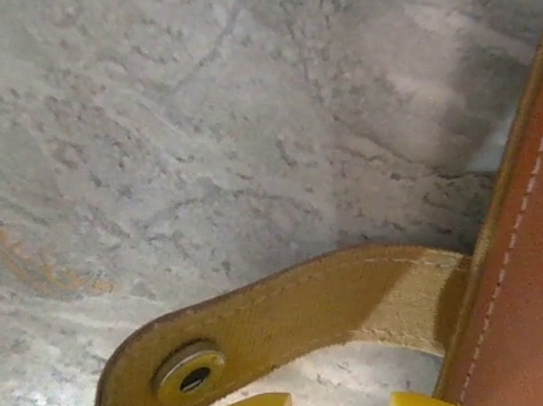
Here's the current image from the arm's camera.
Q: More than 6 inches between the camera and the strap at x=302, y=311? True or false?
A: false
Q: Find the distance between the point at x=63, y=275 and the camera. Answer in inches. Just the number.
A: 3.6
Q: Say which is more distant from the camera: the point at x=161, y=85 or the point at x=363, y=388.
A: point at x=363, y=388
